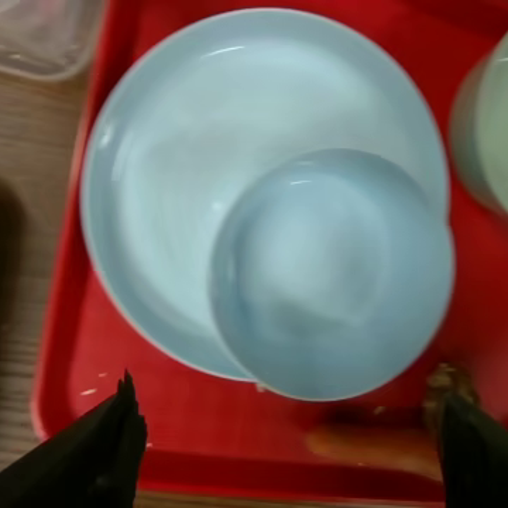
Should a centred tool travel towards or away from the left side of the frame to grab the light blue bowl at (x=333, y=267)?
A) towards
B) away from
B
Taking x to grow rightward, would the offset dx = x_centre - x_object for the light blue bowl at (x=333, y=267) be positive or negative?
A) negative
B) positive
A
